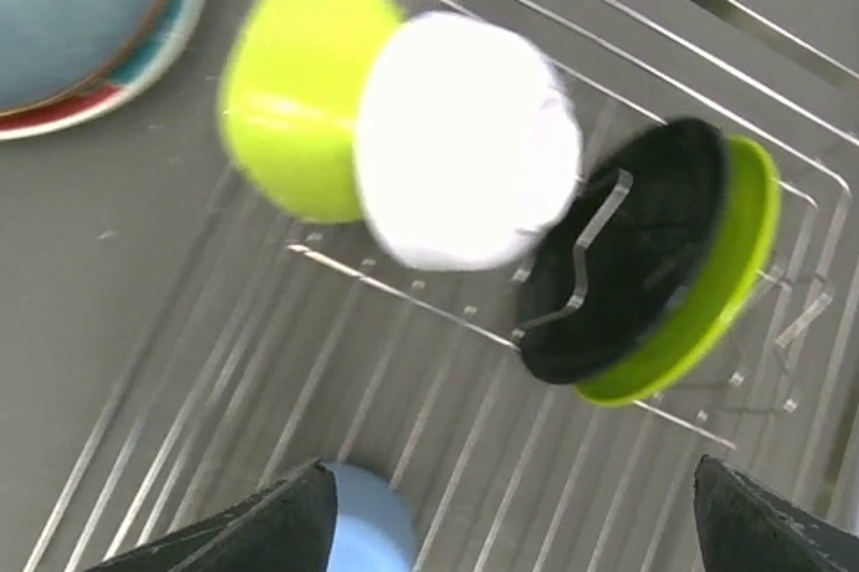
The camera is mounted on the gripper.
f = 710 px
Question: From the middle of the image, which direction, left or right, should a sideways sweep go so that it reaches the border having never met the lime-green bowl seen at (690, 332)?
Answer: Left.

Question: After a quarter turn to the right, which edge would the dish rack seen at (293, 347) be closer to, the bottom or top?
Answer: Top.

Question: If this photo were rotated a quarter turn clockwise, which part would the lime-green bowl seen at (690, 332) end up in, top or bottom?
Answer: Bottom.

